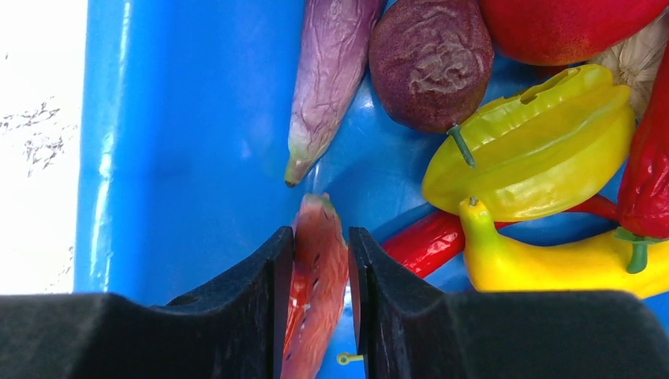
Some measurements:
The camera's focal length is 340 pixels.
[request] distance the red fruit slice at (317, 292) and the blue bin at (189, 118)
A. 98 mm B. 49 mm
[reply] A.
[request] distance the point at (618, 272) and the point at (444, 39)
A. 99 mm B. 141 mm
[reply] B.
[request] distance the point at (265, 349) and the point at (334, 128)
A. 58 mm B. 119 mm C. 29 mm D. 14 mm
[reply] B.
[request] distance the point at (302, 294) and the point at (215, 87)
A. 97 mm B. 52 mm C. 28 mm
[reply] A.
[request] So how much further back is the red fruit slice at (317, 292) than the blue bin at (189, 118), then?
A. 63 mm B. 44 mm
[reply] A.
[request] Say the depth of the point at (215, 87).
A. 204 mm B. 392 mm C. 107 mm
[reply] C.
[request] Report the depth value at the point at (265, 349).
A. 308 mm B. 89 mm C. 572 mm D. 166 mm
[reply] B.
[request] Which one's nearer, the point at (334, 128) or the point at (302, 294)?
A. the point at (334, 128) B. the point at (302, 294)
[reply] B.
